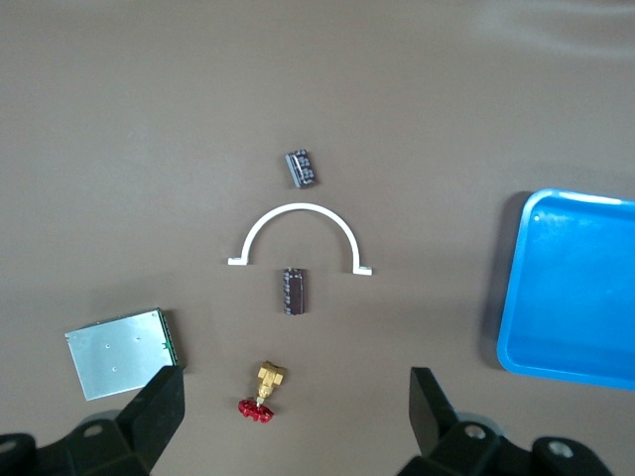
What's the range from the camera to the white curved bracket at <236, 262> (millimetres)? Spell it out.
five hundred twenty-six millimetres
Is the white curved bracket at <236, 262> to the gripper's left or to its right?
left
